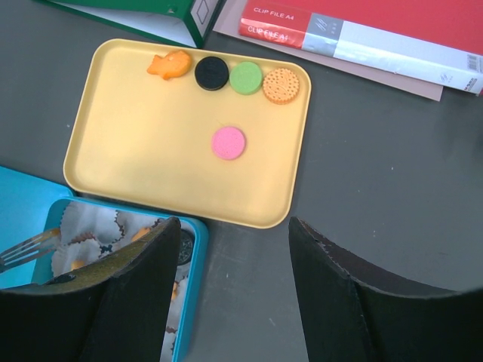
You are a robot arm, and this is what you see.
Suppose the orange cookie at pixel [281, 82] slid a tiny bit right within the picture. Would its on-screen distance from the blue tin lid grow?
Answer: yes
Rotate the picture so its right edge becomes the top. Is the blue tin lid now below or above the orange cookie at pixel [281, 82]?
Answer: below
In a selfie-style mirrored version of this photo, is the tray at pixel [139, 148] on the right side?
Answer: yes
